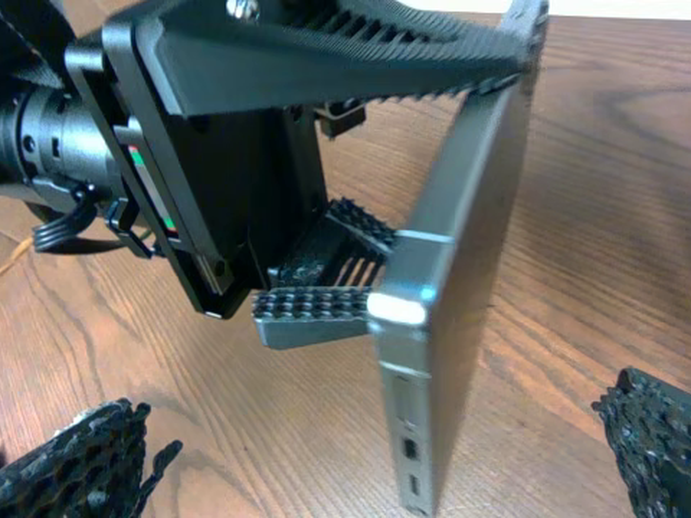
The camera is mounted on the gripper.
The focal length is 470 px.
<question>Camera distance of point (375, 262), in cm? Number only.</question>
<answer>17.7</answer>
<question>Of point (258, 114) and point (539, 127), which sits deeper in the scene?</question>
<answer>point (539, 127)</answer>
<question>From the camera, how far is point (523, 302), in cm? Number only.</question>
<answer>32.4</answer>
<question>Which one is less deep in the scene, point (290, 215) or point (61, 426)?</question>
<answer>point (290, 215)</answer>
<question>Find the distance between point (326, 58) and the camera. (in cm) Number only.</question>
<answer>9.1</answer>
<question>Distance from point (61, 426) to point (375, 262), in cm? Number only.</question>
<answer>48.9</answer>
